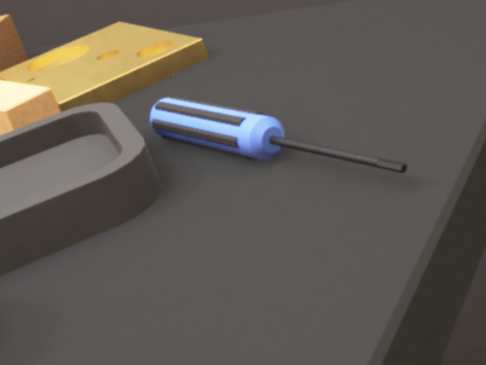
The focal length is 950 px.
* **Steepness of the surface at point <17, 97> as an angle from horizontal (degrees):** 2°
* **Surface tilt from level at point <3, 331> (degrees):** 0°
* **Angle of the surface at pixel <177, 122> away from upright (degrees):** 37°
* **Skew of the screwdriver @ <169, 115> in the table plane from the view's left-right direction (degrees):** 52°
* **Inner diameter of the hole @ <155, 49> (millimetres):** 19 mm
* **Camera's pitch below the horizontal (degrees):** 24°
